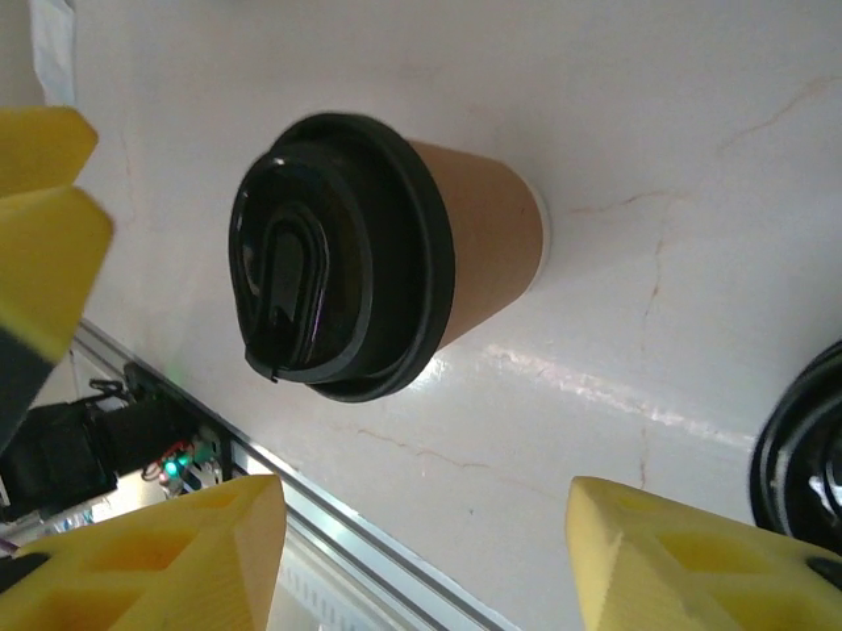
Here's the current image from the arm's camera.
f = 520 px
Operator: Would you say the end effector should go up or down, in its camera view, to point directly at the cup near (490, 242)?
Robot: Up
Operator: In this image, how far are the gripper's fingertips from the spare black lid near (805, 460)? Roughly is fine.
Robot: 11 centimeters
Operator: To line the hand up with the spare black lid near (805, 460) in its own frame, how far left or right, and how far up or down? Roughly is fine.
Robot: 10 centimeters to the right, 2 centimeters down
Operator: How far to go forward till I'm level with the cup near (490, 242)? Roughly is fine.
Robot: 9 centimeters
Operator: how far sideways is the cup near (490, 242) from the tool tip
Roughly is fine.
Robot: 2 centimeters to the right
